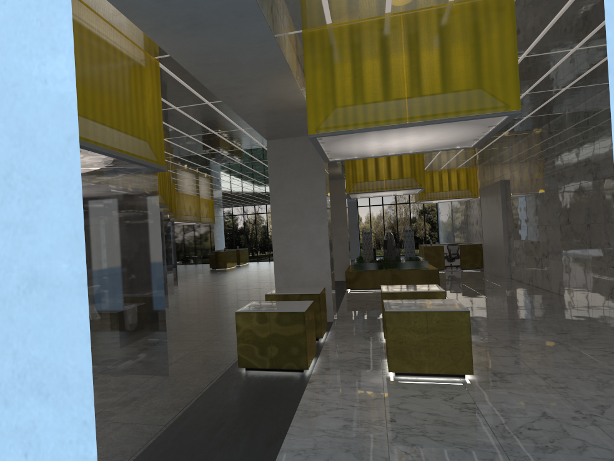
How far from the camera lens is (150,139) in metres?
9.11

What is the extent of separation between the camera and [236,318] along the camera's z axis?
9930 millimetres

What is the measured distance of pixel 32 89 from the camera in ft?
2.69

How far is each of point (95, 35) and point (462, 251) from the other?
29.0 m

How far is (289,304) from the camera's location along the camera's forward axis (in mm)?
10809

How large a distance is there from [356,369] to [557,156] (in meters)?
13.3

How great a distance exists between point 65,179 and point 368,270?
23666 mm

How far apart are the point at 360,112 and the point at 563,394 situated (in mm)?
5118

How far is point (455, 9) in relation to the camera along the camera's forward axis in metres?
8.96

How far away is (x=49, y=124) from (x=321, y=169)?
15.1 m

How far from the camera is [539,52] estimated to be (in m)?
12.1

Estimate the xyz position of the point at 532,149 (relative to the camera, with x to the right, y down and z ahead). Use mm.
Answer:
(8304, -3072, 23046)

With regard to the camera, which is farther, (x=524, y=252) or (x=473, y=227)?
(x=473, y=227)

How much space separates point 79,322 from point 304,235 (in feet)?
49.5

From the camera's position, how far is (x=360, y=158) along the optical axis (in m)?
12.4

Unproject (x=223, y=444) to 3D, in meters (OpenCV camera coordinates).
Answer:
(-1.01, 2.62, 6.44)

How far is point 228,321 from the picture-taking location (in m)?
16.2

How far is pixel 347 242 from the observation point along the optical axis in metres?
29.5

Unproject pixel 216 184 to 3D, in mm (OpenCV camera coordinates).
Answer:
(-5411, -2820, 32145)

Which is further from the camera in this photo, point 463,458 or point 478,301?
point 478,301

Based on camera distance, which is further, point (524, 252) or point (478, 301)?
point (524, 252)

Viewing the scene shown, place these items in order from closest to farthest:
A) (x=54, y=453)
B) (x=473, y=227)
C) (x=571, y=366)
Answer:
(x=54, y=453), (x=571, y=366), (x=473, y=227)

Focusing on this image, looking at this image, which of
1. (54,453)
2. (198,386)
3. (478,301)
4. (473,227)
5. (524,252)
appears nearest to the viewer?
(54,453)
